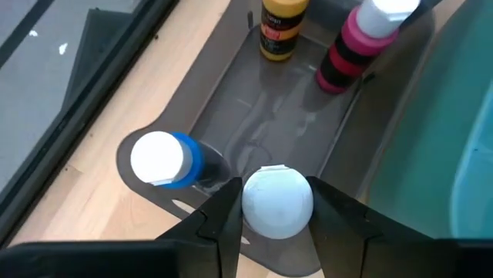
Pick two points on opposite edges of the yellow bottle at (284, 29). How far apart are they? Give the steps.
Actual size ≈ 3.1 cm
Opposite edges: (261, 28), (299, 31)
Size in pixels = √((299 − 261)² + (31 − 28)²) = 38 px
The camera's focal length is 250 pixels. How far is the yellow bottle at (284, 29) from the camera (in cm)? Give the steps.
Distance from the camera = focal length × actual size ÷ size in pixels = 250 × 3.1 ÷ 38 = 20.4 cm
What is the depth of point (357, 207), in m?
0.074
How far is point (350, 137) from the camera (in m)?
0.226
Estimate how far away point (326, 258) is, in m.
0.081
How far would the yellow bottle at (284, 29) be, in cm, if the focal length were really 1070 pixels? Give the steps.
Distance from the camera = focal length × actual size ÷ size in pixels = 1070 × 3.1 ÷ 38 = 87.3 cm
